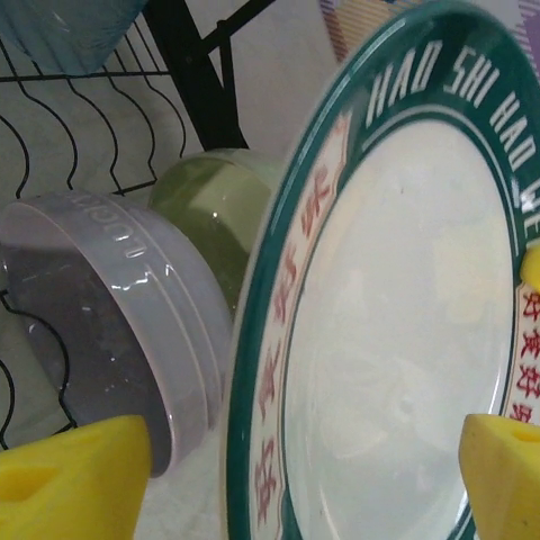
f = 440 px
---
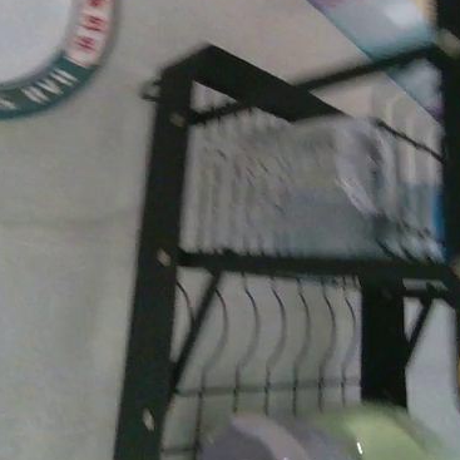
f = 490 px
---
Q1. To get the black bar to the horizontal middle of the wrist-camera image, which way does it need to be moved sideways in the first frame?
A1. Right

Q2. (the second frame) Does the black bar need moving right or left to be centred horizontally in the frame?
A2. Left

